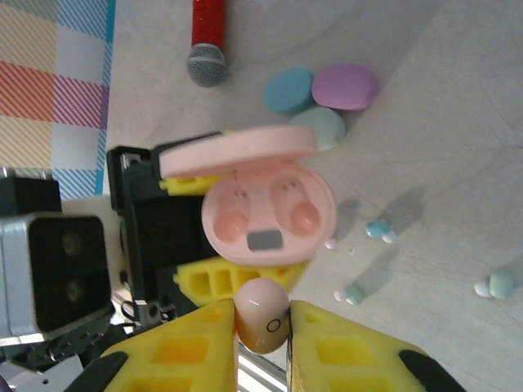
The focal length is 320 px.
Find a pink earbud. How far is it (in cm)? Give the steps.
Pixel: (262, 302)
Endpoints: (261, 278), (261, 353)
Size in pixels = 353 − 278 = 75 px
Real size ≈ 2.0 cm
Depth = focal length × real size ÷ size in pixels = 320 × 2.0 ÷ 75 = 8.5 cm
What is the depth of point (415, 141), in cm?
28.0
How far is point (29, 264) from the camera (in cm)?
10.4
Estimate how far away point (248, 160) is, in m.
0.102
